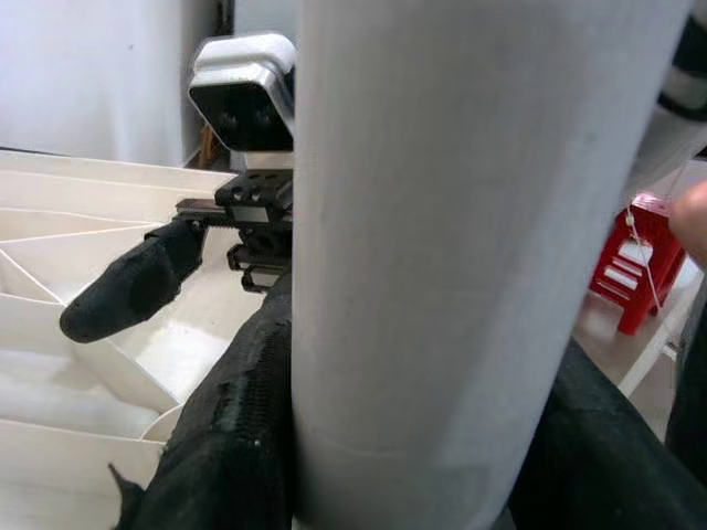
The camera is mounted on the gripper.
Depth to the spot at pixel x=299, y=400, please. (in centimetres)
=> Roughly 6.0 cm.
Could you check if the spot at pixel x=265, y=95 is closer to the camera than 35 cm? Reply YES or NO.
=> YES.
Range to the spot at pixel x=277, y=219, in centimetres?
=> Roughly 19.2 cm.
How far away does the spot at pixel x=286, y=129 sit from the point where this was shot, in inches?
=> Roughly 7.2 in.
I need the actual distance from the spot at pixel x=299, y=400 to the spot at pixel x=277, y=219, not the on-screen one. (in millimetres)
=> Roughly 139 mm.
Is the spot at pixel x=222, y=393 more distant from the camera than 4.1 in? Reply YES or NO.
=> NO.
